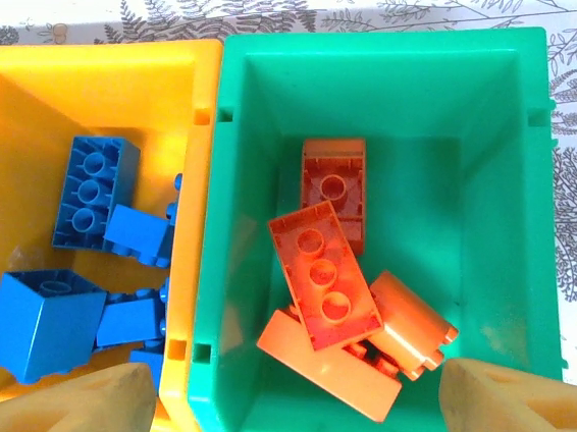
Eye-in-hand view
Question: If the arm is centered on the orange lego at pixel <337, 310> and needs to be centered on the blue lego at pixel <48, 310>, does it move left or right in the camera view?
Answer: left

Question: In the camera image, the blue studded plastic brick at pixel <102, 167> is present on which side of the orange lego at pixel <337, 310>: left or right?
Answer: left

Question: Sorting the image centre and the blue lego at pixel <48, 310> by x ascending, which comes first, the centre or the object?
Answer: the object

